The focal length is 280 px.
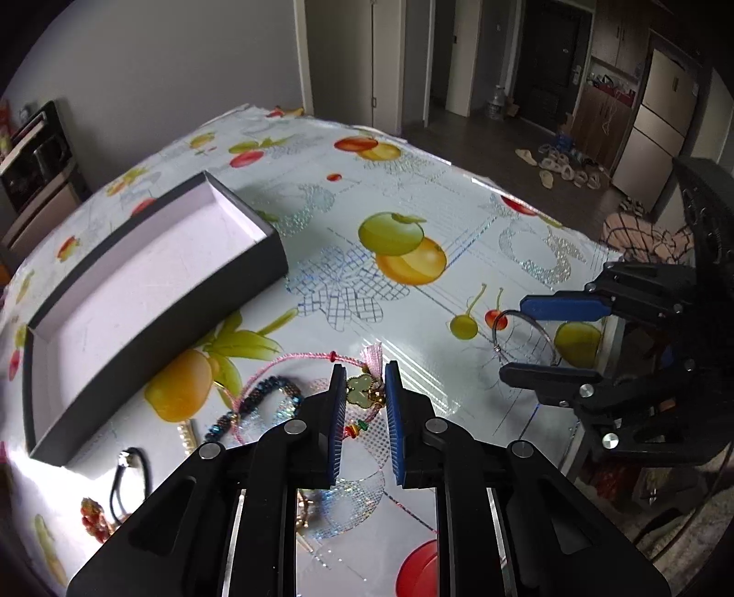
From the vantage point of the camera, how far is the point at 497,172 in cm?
170.9

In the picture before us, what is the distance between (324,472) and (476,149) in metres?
2.446

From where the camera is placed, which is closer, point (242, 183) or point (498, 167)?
point (242, 183)

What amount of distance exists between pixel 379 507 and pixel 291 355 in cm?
10.3

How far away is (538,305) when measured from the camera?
0.151m

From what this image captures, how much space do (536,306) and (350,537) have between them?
0.168 m

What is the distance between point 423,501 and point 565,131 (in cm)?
339.7

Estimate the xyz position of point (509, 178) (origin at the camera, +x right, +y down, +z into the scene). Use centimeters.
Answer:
(99.6, -87.6, 166.7)

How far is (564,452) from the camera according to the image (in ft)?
0.404

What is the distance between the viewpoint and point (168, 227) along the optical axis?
24.4 centimetres

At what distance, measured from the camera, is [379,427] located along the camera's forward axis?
0.143m

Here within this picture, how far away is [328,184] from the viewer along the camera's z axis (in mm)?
277

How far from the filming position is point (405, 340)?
17.4cm

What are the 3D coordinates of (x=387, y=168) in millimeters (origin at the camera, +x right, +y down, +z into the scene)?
(23, -155, 297)

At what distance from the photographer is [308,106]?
1373 millimetres

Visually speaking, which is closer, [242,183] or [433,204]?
[433,204]

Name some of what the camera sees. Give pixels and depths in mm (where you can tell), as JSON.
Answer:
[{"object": "blue beaded bracelet", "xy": [254, 401]}, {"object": "black hair tie", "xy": [128, 478]}, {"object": "pink cord bracelet", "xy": [293, 362]}, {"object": "gold ring", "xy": [304, 514]}, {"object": "empty dark box", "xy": [152, 294], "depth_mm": 195}]
